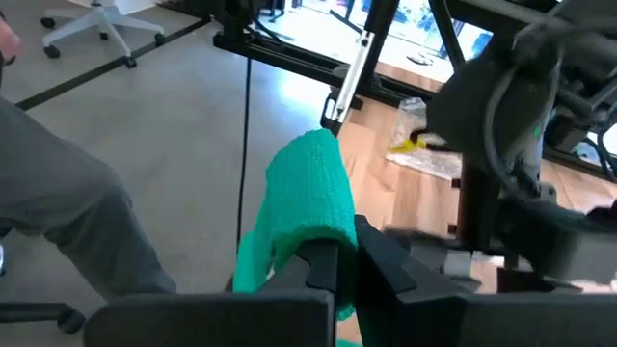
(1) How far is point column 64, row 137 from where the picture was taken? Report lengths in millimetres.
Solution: 1323 millimeters.
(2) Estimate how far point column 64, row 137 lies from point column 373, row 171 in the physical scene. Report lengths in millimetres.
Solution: 1476 millimeters.
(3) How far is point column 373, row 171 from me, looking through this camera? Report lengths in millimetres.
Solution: 413 millimeters.
